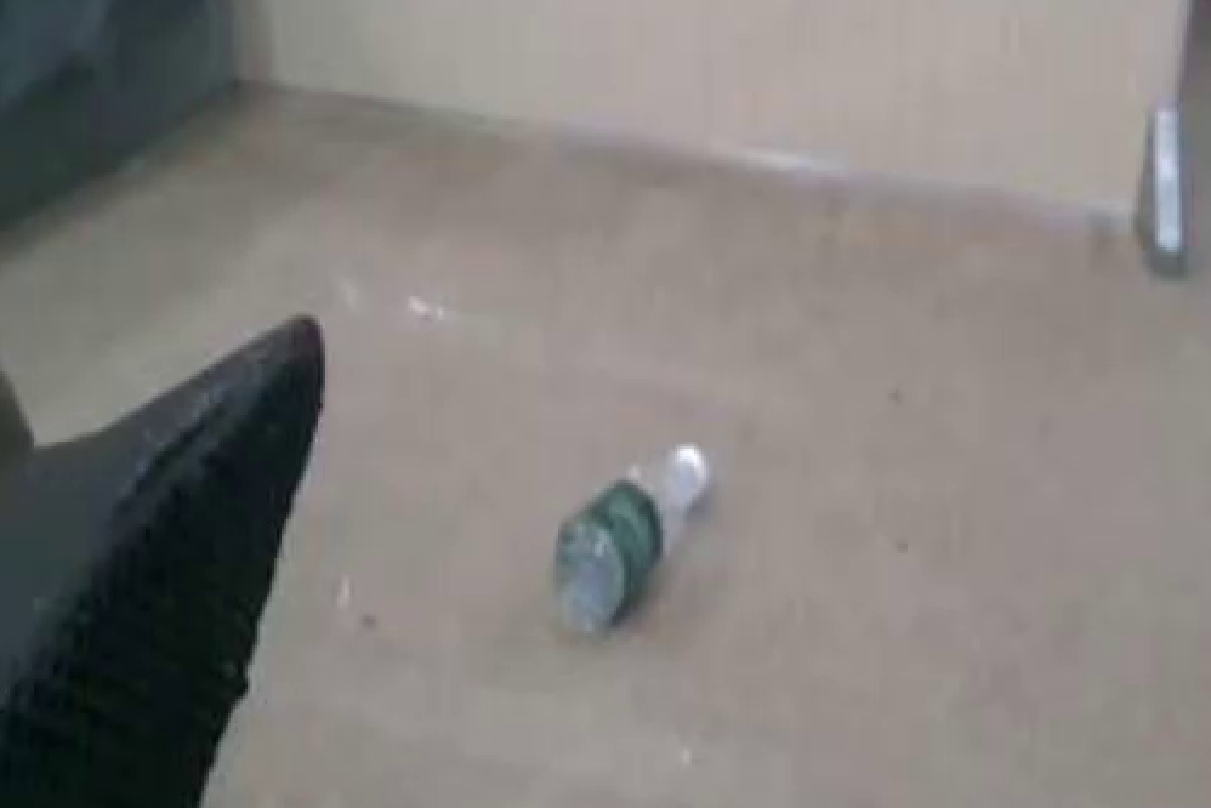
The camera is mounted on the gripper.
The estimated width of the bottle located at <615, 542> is 2.5 inches.
